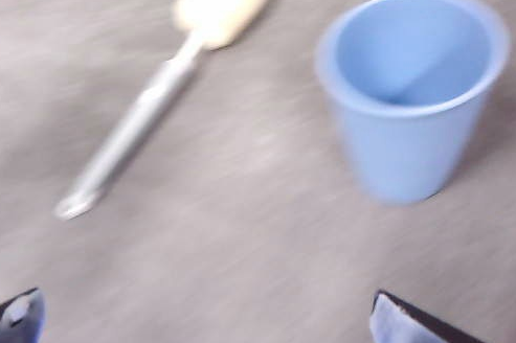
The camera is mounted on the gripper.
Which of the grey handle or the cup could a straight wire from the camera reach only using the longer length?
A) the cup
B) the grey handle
B

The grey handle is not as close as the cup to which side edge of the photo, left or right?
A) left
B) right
B

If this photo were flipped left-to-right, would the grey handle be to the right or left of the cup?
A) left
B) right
B

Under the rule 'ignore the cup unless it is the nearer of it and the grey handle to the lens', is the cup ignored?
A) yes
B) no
B

